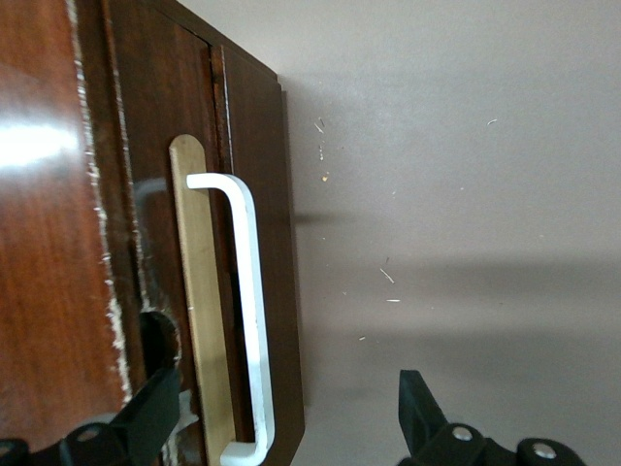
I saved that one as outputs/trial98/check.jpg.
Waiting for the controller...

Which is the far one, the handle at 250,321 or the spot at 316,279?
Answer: spot at 316,279
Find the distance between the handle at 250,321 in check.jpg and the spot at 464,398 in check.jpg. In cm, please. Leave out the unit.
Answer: 23.6
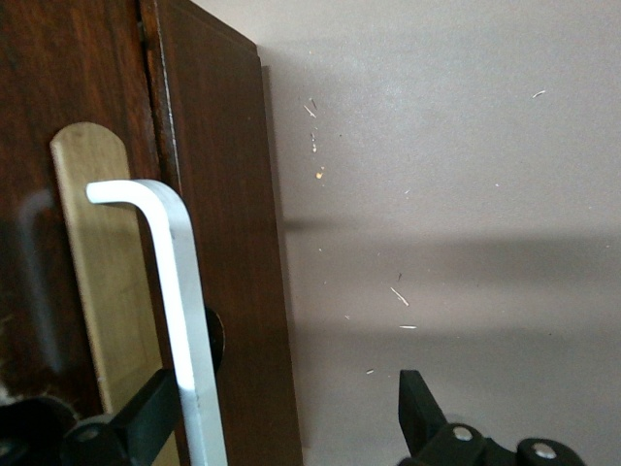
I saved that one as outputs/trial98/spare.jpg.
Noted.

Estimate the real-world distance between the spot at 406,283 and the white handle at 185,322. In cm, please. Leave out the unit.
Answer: 16.8
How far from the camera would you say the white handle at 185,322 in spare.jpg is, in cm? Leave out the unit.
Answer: 13.2
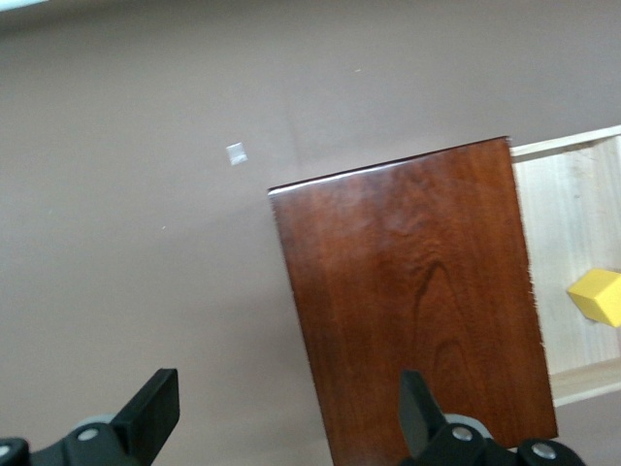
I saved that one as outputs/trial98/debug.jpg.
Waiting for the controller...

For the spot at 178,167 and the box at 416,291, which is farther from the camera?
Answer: spot at 178,167
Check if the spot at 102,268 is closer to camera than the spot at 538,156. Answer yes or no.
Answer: no
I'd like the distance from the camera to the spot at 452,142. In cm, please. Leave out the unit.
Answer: 59.0
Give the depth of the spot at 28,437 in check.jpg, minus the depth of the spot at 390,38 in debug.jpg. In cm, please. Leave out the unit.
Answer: -39.7
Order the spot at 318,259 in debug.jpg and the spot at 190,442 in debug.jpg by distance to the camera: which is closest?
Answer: spot at 318,259 in debug.jpg
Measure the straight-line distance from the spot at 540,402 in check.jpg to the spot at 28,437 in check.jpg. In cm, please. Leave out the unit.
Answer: 35.5
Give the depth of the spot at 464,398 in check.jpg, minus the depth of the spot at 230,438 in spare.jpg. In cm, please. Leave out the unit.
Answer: 12.9
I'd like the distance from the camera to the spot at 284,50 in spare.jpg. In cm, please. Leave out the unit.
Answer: 25.5
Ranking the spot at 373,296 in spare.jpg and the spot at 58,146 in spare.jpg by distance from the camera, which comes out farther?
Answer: spot at 373,296 in spare.jpg
